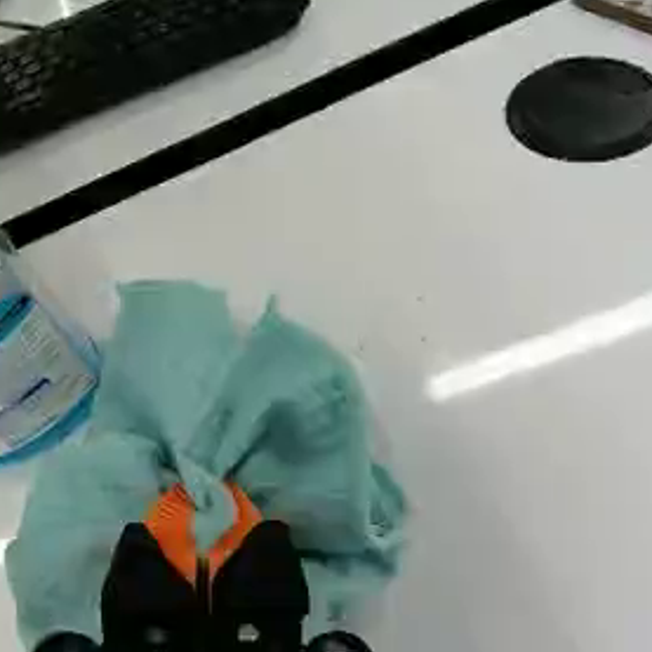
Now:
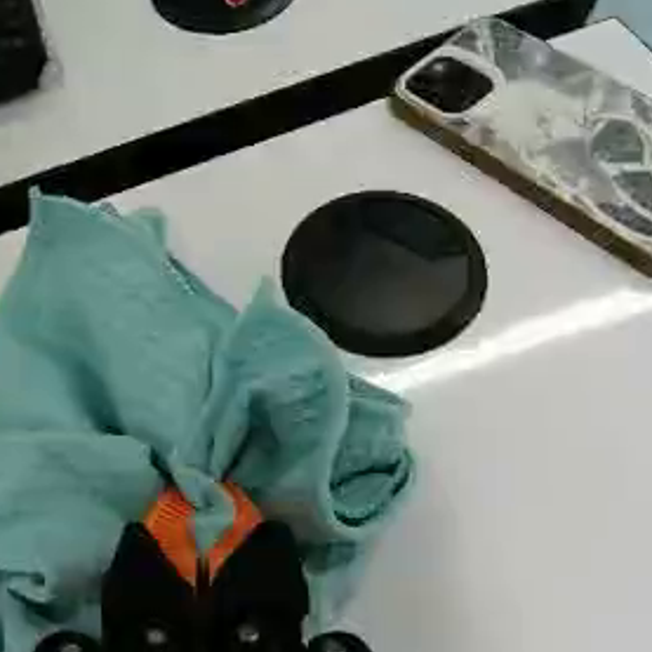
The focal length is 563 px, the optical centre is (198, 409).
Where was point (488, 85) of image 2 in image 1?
out of view
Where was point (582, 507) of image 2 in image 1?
out of view
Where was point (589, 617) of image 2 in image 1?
out of view
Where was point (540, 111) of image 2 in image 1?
out of view
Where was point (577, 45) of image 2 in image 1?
out of view
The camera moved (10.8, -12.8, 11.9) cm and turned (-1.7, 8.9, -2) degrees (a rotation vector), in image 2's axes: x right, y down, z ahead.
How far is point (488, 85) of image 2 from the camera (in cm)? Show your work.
Same point in image 1: out of view, so can't triangulate
Estimated depth ≈ 27.8 cm
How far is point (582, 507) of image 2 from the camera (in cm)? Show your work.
Same point in image 1: out of view, so can't triangulate
Estimated depth ≈ 20.8 cm
